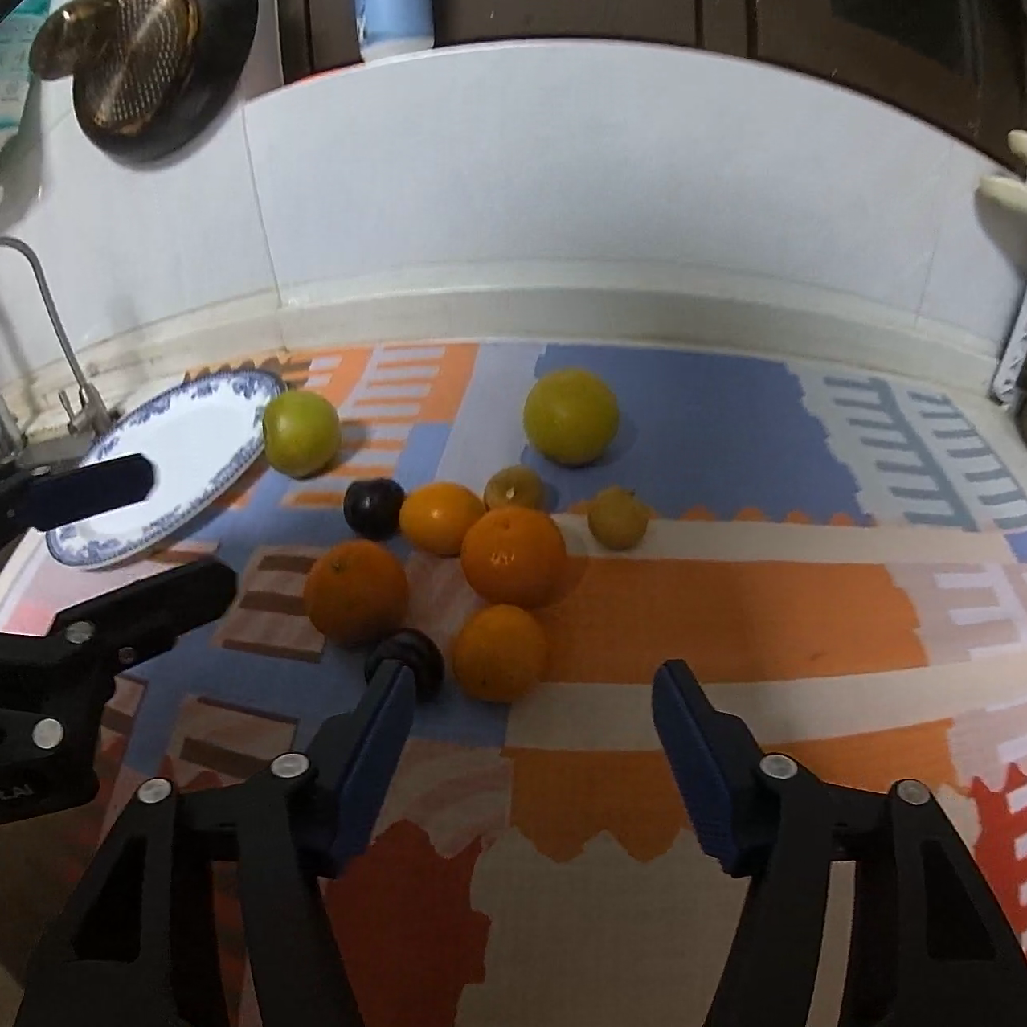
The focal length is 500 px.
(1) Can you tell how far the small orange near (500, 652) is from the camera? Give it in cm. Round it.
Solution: 16 centimetres
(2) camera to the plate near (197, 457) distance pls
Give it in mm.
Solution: 280 millimetres
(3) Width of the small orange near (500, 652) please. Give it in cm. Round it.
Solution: 3 centimetres
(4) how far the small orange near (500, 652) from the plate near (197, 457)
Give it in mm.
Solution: 267 millimetres
